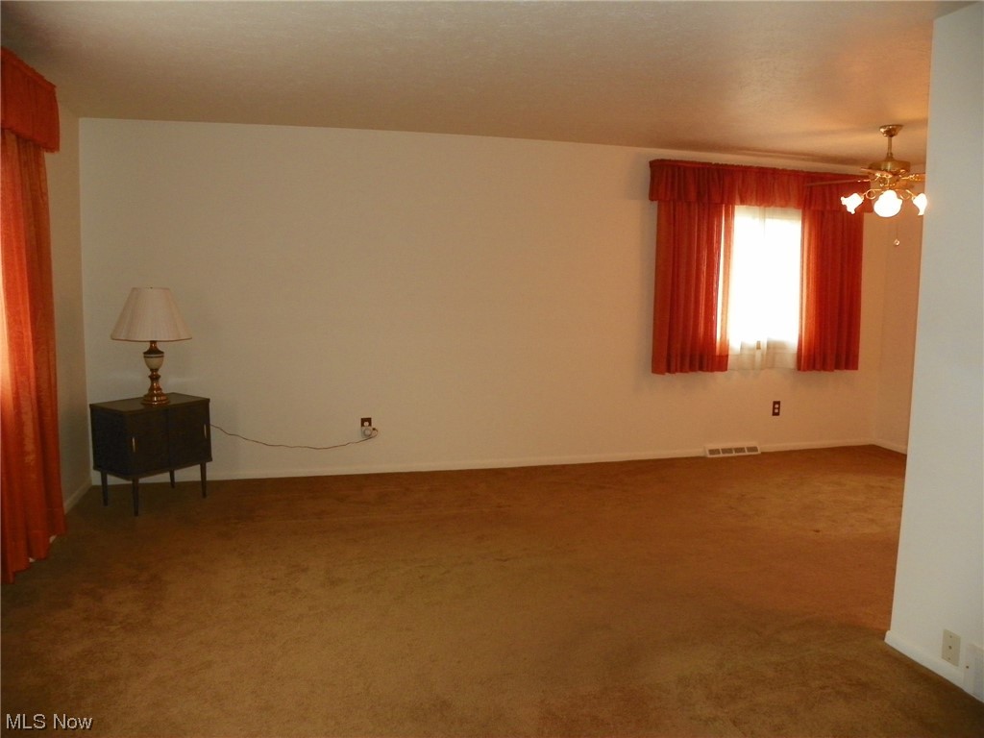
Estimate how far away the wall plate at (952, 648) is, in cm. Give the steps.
Opposite edges: (951, 631), (949, 664)
Real span: about 11.6 cm
Span in pixels = sqrt((951 - 949)^2 + (664 - 631)^2) = 33 px
Focal length: about 740 px
Depth = focal length * real span / span in pixels = 740 * 11.6 / 33 = 260.1 cm
